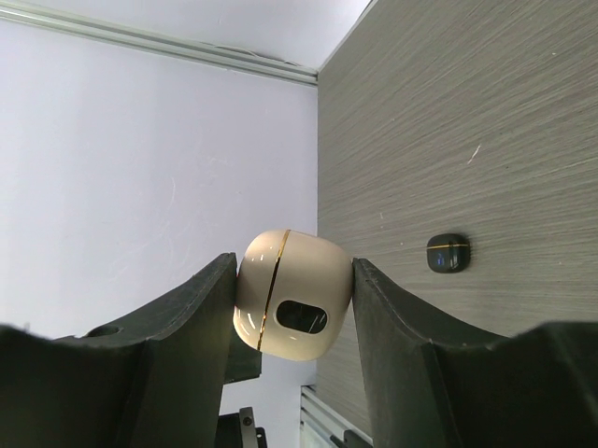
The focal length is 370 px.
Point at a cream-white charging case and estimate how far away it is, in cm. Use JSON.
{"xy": [291, 302], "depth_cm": 13.5}
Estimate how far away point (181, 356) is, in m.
0.082
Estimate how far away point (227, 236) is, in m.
0.781
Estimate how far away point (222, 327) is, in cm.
12.4
